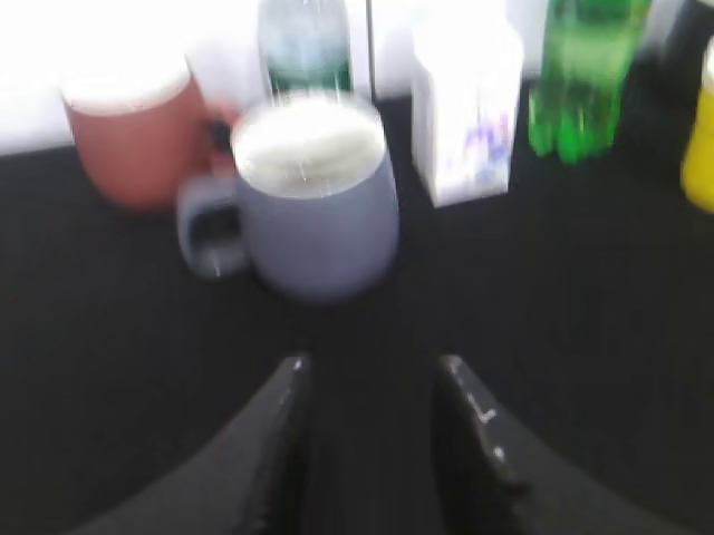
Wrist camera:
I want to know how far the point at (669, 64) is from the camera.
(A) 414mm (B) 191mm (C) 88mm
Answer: A
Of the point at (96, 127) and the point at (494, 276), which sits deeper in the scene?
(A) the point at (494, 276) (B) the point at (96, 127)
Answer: B
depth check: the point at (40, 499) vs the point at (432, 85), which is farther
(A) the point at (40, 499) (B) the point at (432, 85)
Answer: B
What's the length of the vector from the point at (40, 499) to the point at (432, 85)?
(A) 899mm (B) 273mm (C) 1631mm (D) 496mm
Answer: B
